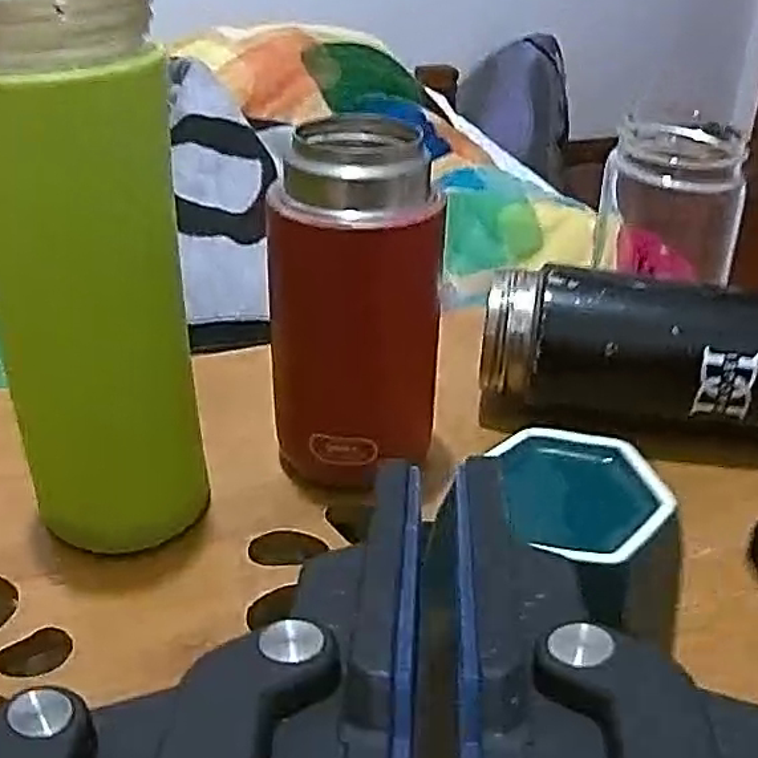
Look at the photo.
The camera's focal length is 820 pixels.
**If a banner gradually covered the image from the bottom up, which of the tall lime green bottle near <67, 76> or the red flask would be hidden first?**
The red flask

**If only the left half of the picture were kept, would the tall lime green bottle near <67, 76> be cropped out?**
No

**Suppose the tall lime green bottle near <67, 76> is moved to where the red flask now sits. Which way does it go in the image, left or right?**
Right

